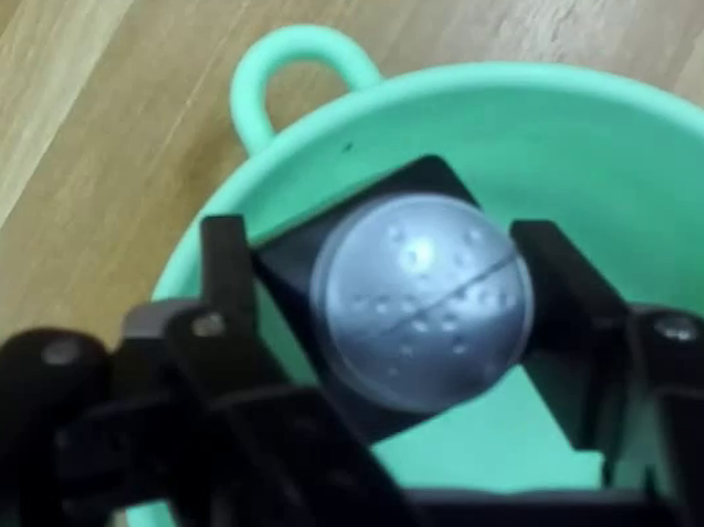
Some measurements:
1. Were the photo reflected across its horizontal midline, where would the green bowl near 576,148 end up, right or left?
1: right 2: left
1
2. The green bowl near 576,148 would vanish from the frame earliest under a pan in which direction, right or left?
1: left 2: right
1
